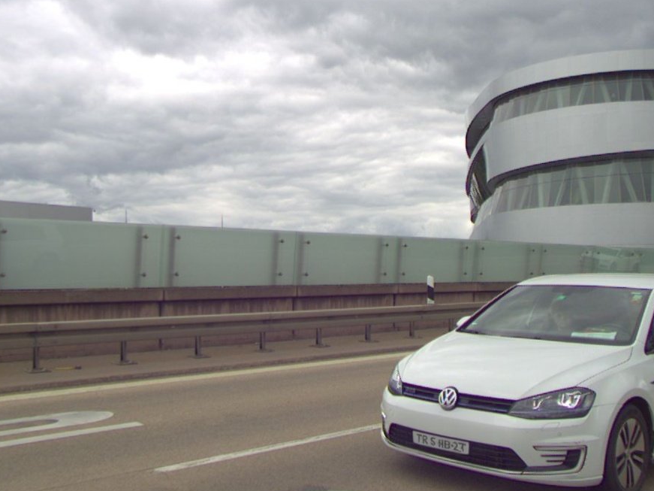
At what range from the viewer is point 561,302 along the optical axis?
7413 millimetres

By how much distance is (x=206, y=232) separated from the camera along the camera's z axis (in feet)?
41.9

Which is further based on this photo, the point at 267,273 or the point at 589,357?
the point at 267,273

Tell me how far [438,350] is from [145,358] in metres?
6.15

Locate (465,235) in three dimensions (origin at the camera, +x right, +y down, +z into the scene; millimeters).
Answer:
(3283, -220, 18343)

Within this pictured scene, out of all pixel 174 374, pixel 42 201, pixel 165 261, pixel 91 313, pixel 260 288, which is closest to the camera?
pixel 174 374

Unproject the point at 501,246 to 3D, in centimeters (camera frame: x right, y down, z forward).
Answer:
(434, 3, 1929)

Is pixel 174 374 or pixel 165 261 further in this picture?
pixel 165 261

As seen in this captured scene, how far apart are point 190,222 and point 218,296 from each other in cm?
138

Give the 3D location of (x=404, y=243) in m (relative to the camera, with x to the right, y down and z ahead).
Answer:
(1.67, -0.04, 16.61)

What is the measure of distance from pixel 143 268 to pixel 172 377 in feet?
9.13

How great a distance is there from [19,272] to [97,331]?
1635 mm

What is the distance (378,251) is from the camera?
52.6 feet

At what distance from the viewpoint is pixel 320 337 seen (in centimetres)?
1339

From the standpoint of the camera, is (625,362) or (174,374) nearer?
(625,362)

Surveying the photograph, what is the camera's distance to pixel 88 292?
11074 mm

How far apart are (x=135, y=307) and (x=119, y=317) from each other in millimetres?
1702

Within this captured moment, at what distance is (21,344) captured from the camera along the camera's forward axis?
9158 mm

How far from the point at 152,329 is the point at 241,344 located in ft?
8.29

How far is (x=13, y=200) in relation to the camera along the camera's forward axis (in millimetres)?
66796

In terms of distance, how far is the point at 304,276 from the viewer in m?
14.5

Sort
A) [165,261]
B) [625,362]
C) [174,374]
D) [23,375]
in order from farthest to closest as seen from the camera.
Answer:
[165,261] > [174,374] > [23,375] > [625,362]

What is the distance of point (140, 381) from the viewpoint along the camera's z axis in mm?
9229
